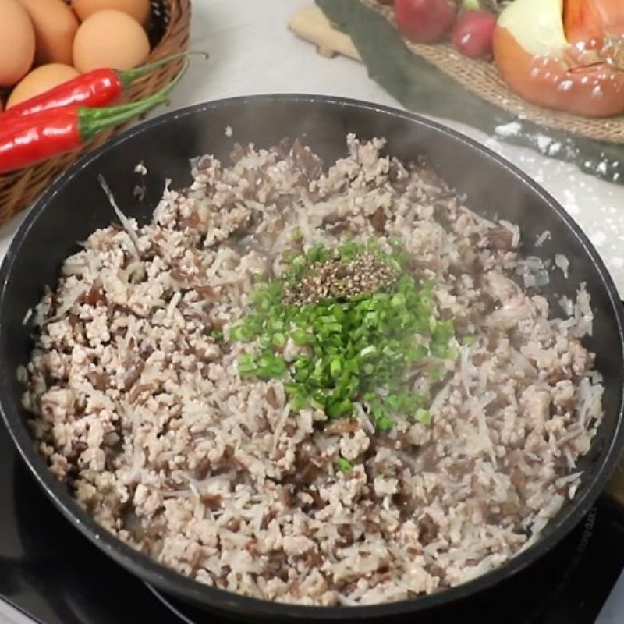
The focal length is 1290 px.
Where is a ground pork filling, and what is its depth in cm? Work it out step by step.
Position in the image: (271, 455)
Endpoints: (33, 350), (591, 432)
Size in the image = √((591 - 33)² + (432 - 350)²) = 564 px
Real size ≈ 26.4 cm
Distance from the camera = focal length × real size / size in the image = 1290 × 26.4 / 564 = 60.4 cm
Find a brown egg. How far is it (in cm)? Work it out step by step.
Position in the image: (110, 42)
Endpoints: (73, 46), (147, 37)
Size in the image = √((147 - 73)² + (46 - 37)²) = 75 px
Real size ≈ 4.2 cm
Distance from the camera = focal length × real size / size in the image = 1290 × 4.2 / 75 = 72.2 cm
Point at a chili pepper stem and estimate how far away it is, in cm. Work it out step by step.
Position in the image: (121, 111)
Endpoints: (79, 129), (188, 65)
Size in the image = √((188 - 79)² + (129 - 65)²) = 126 px
Real size ≈ 6.7 cm
Distance from the camera = focal length × real size / size in the image = 1290 × 6.7 / 126 = 68.6 cm
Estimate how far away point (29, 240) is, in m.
0.616
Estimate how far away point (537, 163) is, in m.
0.766
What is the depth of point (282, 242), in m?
0.674
